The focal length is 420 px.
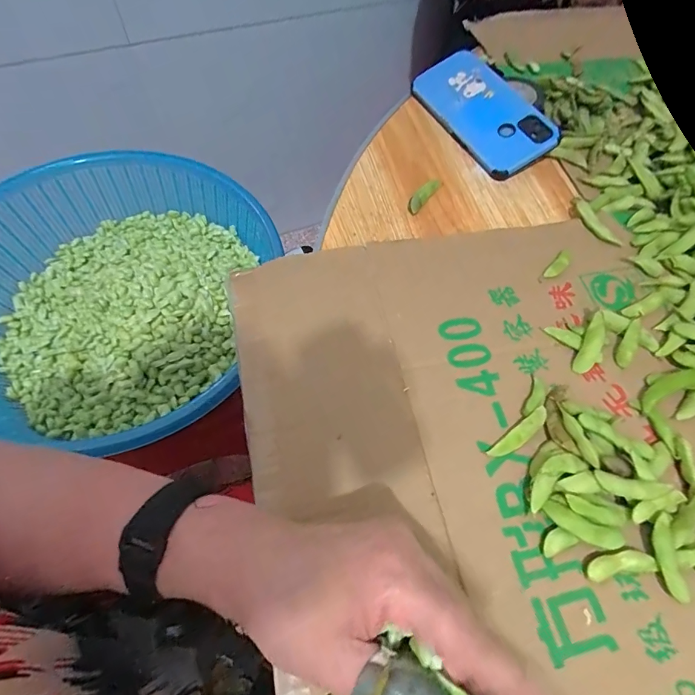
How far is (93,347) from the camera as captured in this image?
0.49 m

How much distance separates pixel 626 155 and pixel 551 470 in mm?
355

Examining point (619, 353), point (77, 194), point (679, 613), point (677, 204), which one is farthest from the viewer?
point (77, 194)

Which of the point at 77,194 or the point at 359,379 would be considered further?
the point at 77,194

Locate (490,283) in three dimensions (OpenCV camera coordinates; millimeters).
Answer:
(121, -54, 358)

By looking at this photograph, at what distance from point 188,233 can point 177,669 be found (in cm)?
50.8

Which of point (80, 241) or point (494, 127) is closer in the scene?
point (494, 127)

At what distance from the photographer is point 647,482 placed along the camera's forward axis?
0.889 ft

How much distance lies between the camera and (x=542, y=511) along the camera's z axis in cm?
27.4

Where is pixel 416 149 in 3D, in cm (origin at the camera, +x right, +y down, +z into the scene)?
(7.0, -20.0, 43.0)

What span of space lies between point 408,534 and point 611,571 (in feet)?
0.51

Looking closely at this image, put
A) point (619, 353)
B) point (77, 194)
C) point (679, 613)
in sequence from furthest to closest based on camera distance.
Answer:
point (77, 194), point (619, 353), point (679, 613)

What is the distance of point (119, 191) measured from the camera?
597mm

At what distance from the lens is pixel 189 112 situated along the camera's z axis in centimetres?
105.0

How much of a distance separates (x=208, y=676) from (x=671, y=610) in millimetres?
386

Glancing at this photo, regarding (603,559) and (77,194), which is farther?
(77,194)

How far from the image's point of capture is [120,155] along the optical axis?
0.56 meters

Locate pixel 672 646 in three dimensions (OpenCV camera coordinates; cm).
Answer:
(19.1, 17.5, 24.9)

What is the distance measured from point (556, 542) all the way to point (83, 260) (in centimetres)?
63.8

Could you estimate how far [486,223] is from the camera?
400 mm

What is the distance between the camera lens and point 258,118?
3.582 feet

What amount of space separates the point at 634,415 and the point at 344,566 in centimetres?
25.4

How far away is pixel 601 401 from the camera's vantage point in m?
0.32
